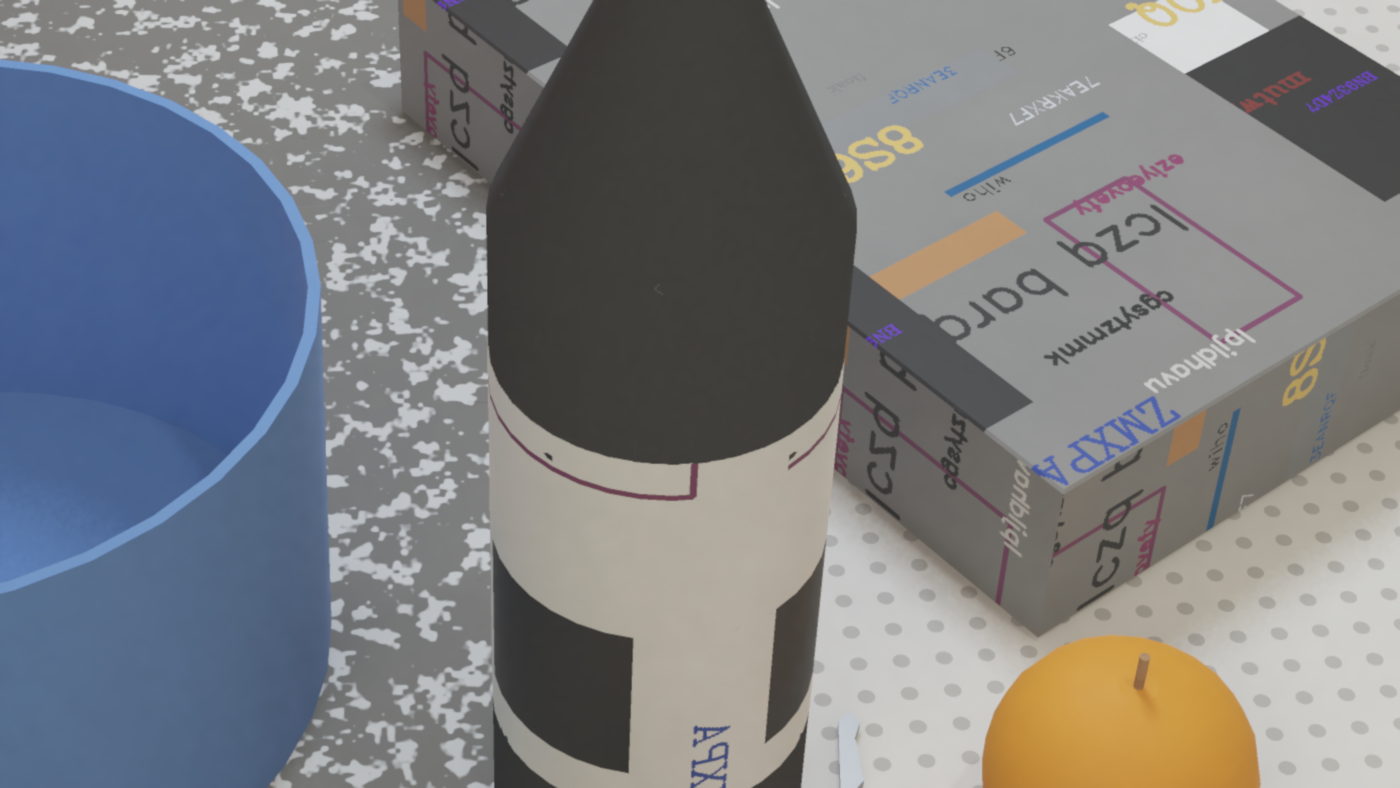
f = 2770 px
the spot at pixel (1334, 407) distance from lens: 0.779 m
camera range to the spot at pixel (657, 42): 0.521 m
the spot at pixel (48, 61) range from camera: 0.912 m
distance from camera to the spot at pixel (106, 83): 0.711 m
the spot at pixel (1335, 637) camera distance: 0.743 m
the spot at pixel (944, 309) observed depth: 0.752 m
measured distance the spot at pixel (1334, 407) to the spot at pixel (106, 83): 0.347 m
